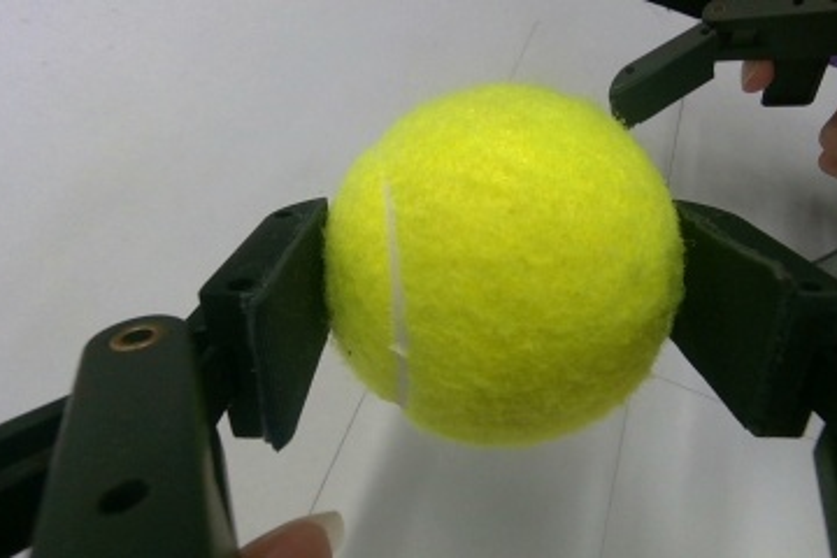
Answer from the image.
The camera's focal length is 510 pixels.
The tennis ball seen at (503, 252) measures 6.6 centimeters across.
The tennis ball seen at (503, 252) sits 7.9 centimeters from the camera.
